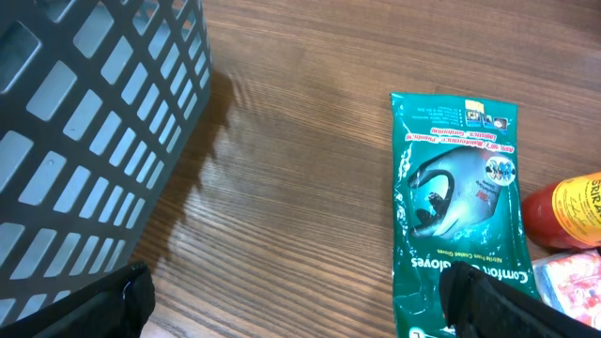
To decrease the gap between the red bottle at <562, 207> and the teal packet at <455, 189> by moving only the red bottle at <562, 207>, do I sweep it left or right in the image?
Left.
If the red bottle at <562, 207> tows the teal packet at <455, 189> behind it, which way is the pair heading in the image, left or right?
Right.
